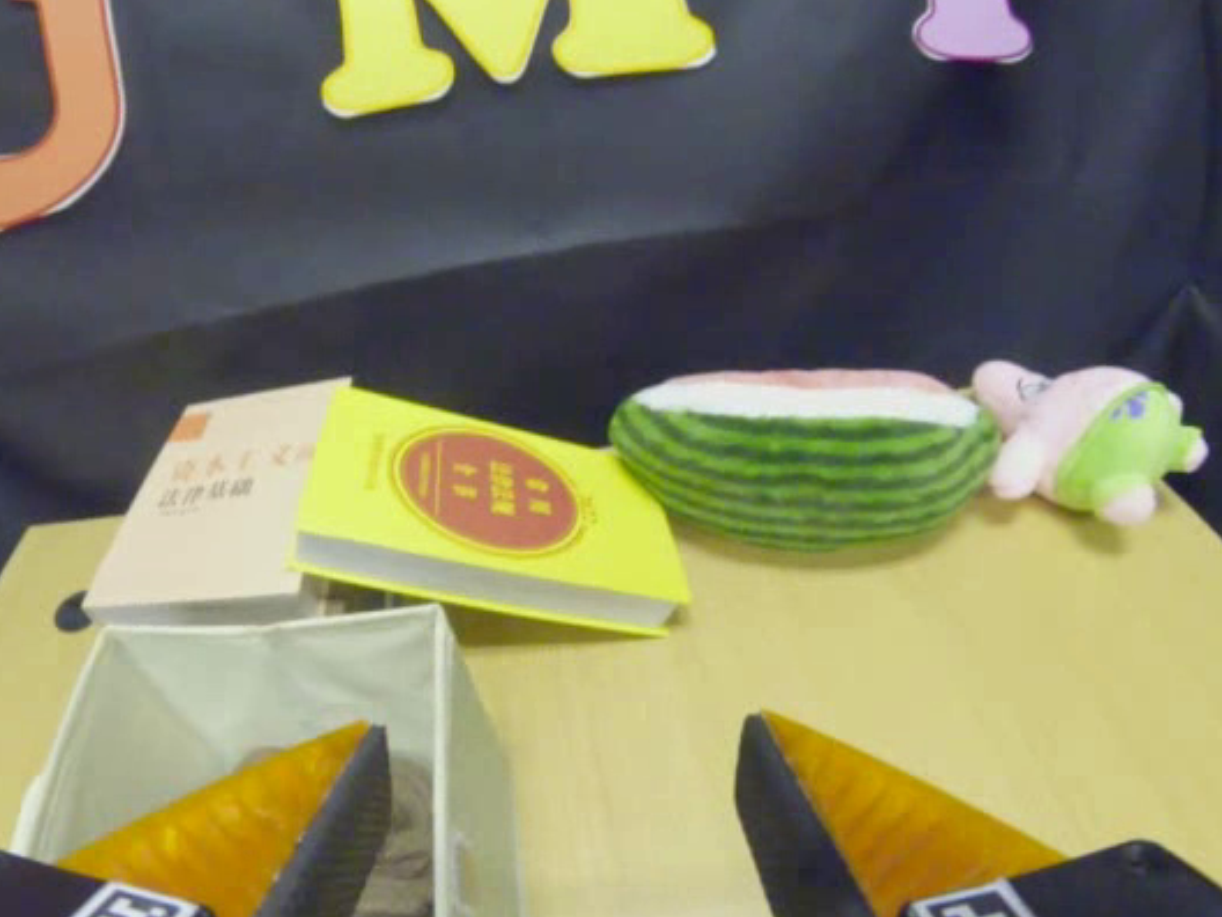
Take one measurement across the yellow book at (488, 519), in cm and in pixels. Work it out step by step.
True span ≈ 26.3 cm
Edge pixels: (311, 474), (681, 569)
Span in the image = √((681 - 311)² + (569 - 474)²) = 382 px
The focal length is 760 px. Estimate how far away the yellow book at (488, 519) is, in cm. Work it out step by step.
Depth = focal length · true span / span in the image = 760 · 26.3 / 382 = 52.3 cm
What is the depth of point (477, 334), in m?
0.728
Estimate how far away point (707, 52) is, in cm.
60.1
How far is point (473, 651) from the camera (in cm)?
51.0
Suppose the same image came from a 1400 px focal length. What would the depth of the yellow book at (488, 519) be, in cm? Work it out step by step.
Depth = focal length · true span / span in the image = 1400 · 26.3 / 382 = 96.4 cm
